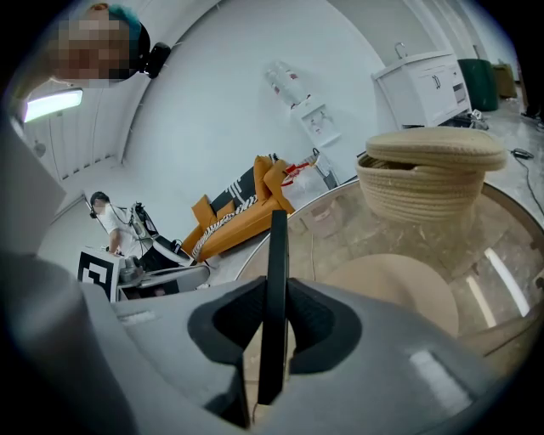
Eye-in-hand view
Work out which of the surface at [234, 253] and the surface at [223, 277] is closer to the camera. The surface at [223, 277]
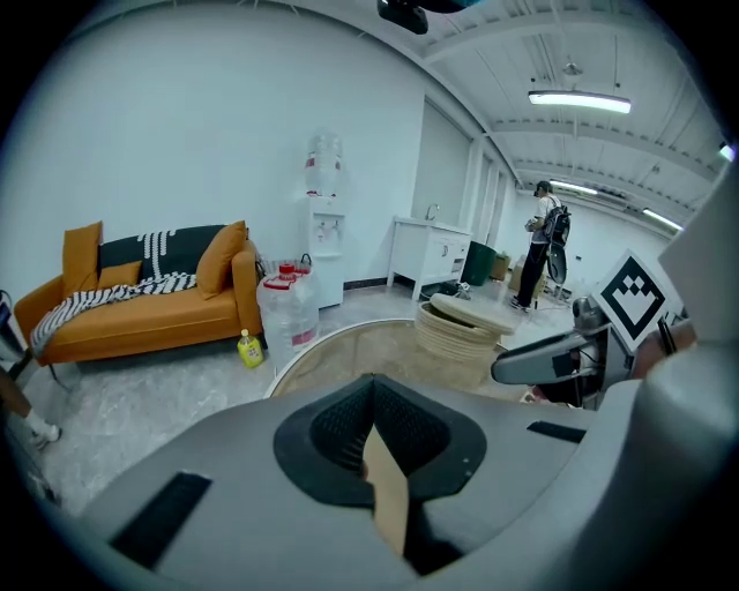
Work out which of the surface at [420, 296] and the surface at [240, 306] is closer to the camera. The surface at [240, 306]
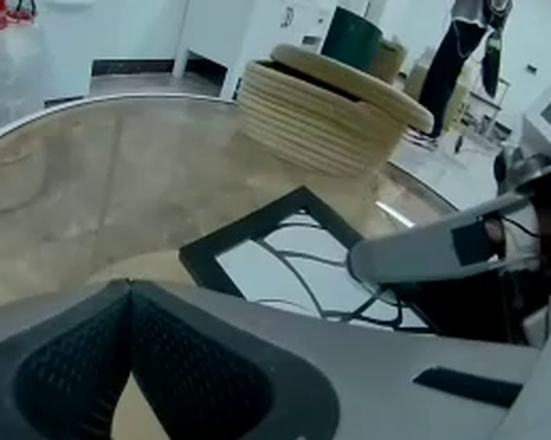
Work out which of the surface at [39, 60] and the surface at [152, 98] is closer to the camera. The surface at [152, 98]
